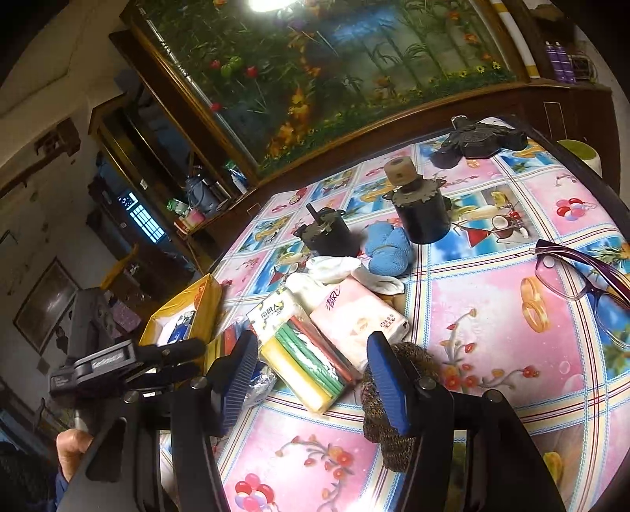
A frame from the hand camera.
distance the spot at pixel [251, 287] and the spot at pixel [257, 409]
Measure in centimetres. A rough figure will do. 25 centimetres.
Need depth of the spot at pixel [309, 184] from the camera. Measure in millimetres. 731 millimetres.
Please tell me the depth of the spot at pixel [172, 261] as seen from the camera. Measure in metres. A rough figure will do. 3.53 metres.
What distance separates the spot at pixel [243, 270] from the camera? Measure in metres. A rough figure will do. 0.51 metres.
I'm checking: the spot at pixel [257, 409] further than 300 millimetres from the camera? Nope.
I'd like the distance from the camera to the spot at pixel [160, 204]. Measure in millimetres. 1982 millimetres.
